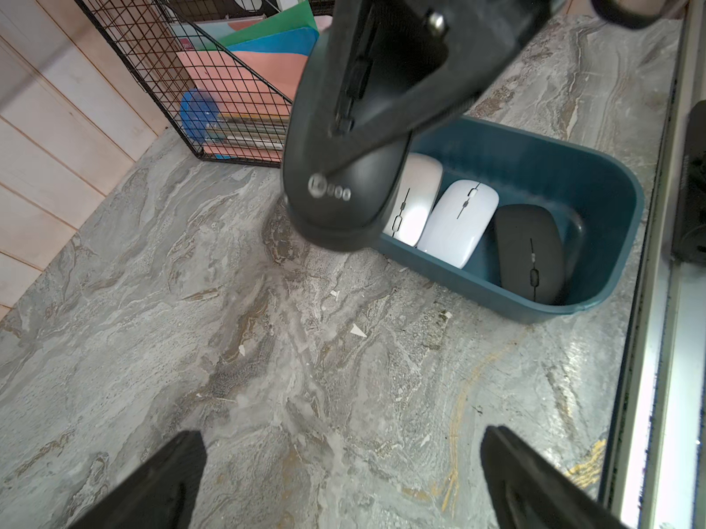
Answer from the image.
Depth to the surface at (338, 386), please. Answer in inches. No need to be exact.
Approx. 11 inches

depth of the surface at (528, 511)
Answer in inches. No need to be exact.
Approx. 3 inches

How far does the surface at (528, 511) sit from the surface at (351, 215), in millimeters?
Approx. 106 millimeters

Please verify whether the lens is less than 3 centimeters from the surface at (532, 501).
No

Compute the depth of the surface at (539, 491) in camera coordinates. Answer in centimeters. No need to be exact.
Approx. 7 centimeters

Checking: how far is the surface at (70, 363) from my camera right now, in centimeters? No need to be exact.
Approx. 35 centimeters

